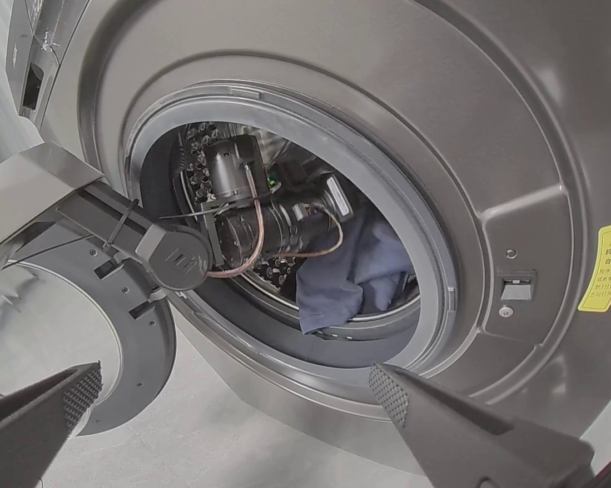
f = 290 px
[request] Camera distance of the spot at (25, 279)?
Options: 822 mm | 464 mm | 261 mm
[reply] 261 mm
[request] Determine whether the spot at (309, 473) is positioned at a distance of less than 210 mm from the camera.
Options: Yes | No
[reply] No
[request] Looking at this photo, what's the depth of the spot at (423, 43)?
Options: 95 mm | 49 mm
[reply] 95 mm
[request] Identify whichever of the spot at (96, 316) and the spot at (389, 3) lies farther from the camera.
Options: the spot at (96, 316) | the spot at (389, 3)
[reply] the spot at (96, 316)
[request] Compute the depth of the spot at (69, 206) in camera coordinates.
Options: 179 mm | 378 mm
[reply] 179 mm
[request] Is the spot at (107, 143) out past 90 mm from the camera?
Options: No | Yes
[reply] Yes
